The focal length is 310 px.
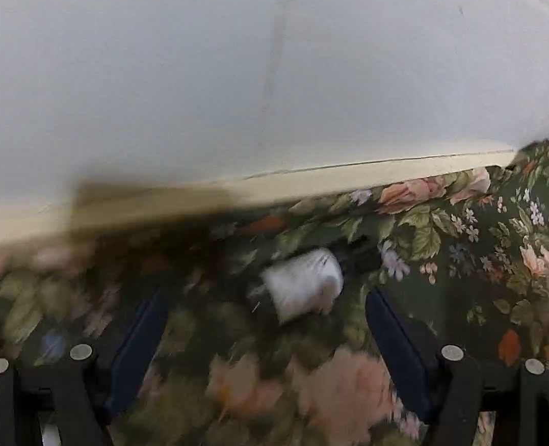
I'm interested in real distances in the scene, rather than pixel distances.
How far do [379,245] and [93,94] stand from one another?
19.6 cm

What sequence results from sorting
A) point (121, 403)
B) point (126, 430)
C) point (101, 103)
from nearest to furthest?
point (121, 403), point (101, 103), point (126, 430)

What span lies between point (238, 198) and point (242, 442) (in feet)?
0.439

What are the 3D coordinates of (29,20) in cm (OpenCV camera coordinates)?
(-7.4, -6.0, 5.7)

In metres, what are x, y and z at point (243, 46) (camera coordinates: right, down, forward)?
(-0.011, -0.062, 0.098)

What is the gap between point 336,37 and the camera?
104 millimetres

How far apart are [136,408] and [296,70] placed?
18.3 centimetres

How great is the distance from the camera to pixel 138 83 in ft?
0.318

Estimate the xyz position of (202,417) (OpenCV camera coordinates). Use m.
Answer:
(-0.037, 0.104, 0.141)

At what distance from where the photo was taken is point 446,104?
0.507 feet

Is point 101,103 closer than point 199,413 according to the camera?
Yes

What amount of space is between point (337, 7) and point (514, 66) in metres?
0.137

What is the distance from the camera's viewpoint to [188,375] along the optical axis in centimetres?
15.2

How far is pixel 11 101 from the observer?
7.7 cm

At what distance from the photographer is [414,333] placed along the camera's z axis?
0.083 metres

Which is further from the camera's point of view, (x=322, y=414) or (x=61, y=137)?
(x=322, y=414)

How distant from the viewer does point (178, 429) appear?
0.440 ft

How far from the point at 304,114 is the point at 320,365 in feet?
0.446

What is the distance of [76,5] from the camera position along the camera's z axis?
6.2 cm

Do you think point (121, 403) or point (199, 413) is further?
point (199, 413)

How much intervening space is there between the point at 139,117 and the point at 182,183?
0.048m

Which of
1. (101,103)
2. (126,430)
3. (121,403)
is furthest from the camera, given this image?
(126,430)

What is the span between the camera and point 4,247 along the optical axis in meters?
0.121
